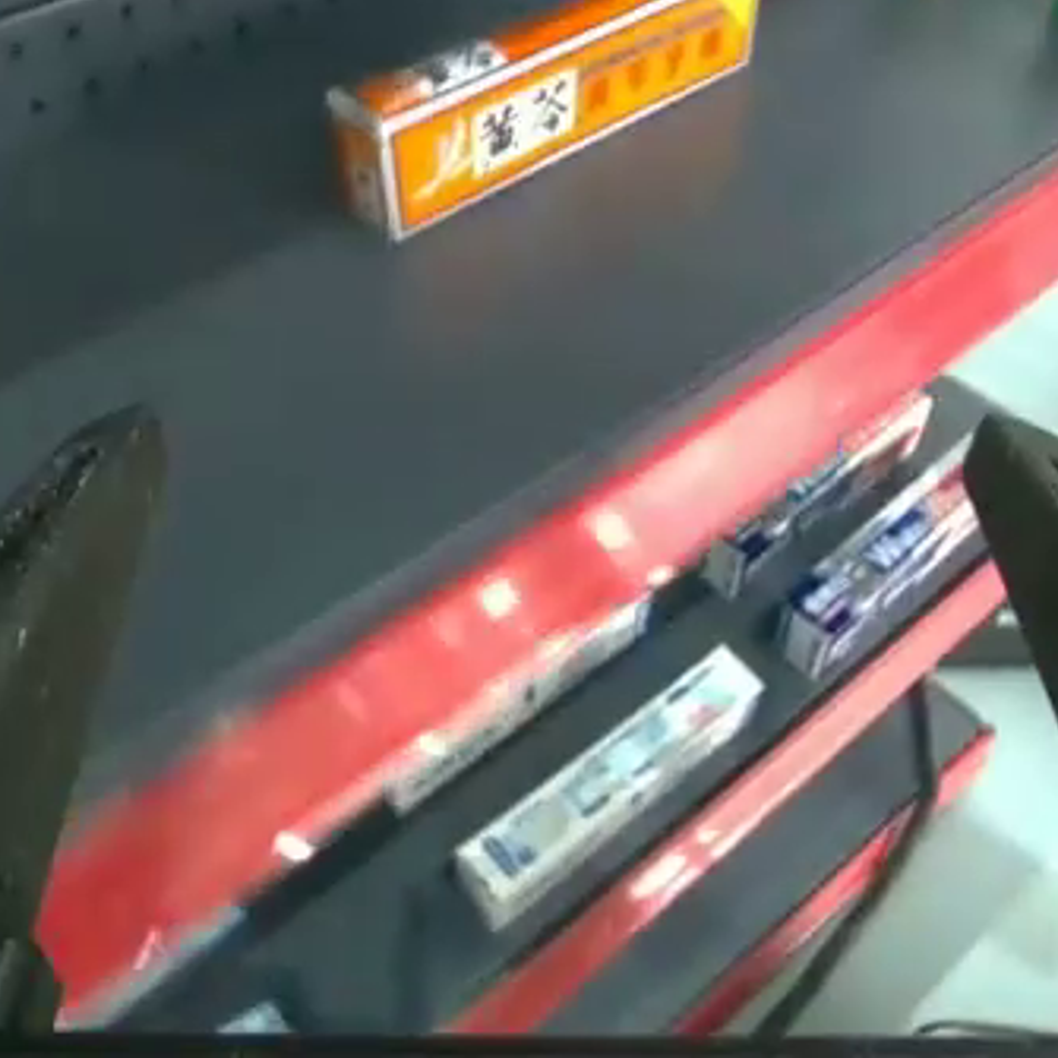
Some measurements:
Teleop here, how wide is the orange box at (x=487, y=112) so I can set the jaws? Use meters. 0.046 m or so.
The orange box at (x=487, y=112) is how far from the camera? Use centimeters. Around 35.5 cm.
